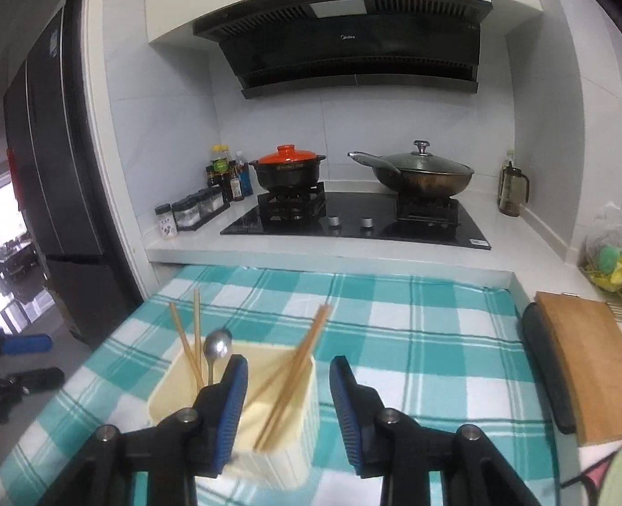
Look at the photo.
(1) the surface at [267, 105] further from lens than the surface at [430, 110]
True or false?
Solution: True
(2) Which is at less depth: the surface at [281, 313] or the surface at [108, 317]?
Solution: The surface at [281, 313]
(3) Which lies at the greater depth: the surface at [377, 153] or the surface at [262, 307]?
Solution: The surface at [377, 153]
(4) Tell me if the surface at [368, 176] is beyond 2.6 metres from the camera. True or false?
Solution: False
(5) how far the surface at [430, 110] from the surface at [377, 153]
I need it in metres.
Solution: Approximately 0.282 metres
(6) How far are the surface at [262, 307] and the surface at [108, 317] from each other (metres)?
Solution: Approximately 0.906 metres
